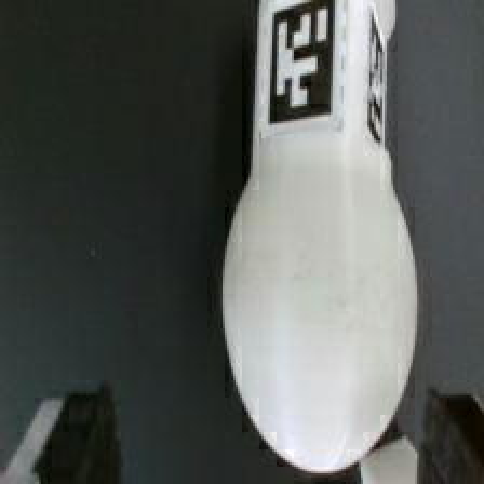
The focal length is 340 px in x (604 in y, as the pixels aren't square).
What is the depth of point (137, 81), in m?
0.139
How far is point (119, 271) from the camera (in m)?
0.142
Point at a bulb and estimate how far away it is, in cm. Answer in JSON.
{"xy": [320, 281], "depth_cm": 8.4}
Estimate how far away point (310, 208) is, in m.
0.088
